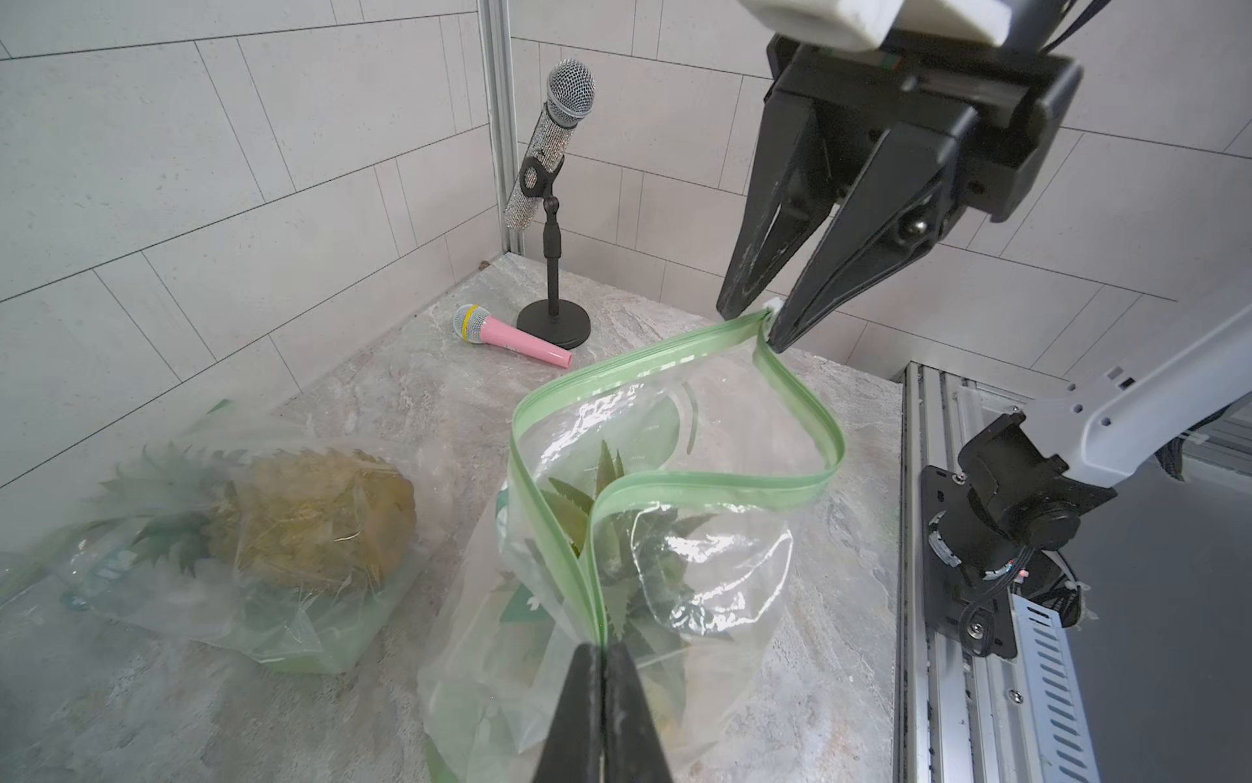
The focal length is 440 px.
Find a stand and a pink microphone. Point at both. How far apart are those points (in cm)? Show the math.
Stand: pixel (554, 319), depth ~ 66.2 cm
Pink microphone: pixel (476, 324), depth ~ 60.7 cm
Difference in the image plane ~ 10.3 cm
Depth difference = 66.2 - 60.7 = 5.5 cm
Straight-line distance = sqrt(difference in the image plane**2 + depth difference**2) = sqrt(10.3**2 + 5.5**2) = 11.7 cm
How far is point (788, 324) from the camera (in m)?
0.19
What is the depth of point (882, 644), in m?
0.39
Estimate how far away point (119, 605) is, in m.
0.36
